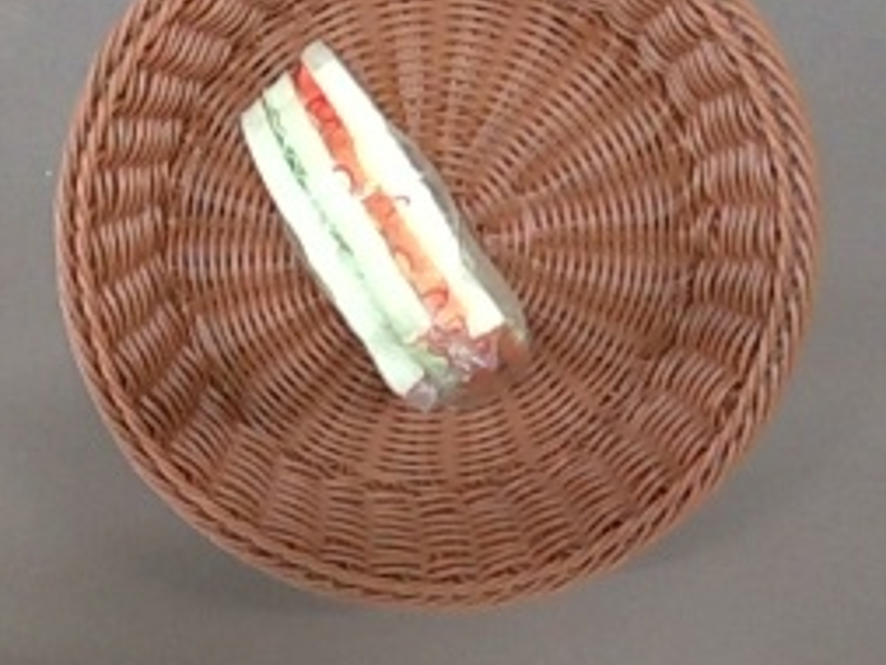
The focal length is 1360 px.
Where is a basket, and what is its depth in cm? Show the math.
Location: (600, 99)
Opposite edges: (61, 225), (814, 225)
Size in the image = 814 − 61 = 753 px
True size ≈ 28.7 cm
Depth = focal length × true size / size in the image = 1360 × 28.7 / 753 = 51.8 cm
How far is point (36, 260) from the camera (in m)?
0.580
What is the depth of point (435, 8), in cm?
53.6
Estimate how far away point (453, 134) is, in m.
0.539
